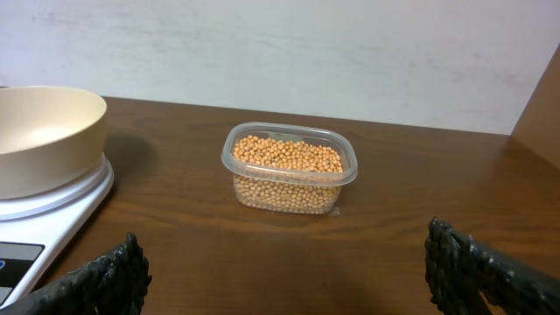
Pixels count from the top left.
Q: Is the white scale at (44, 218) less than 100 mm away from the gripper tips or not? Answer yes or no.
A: no
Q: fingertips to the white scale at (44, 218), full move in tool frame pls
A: 229 mm left; 99 mm down; 152 mm forward
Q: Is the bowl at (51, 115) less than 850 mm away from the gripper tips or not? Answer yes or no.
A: yes
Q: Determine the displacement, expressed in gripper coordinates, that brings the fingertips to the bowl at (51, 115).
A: 289 mm left; 29 mm down; 272 mm forward
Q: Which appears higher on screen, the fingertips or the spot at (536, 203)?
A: the spot at (536, 203)
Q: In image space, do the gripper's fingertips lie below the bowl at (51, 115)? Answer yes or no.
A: yes
